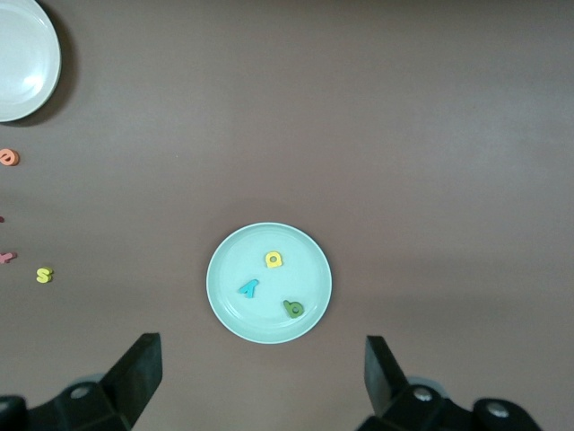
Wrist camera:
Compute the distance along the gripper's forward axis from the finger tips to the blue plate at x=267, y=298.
39.8 cm
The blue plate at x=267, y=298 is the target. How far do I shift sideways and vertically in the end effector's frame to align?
2.1 cm to the left; 12.1 cm down
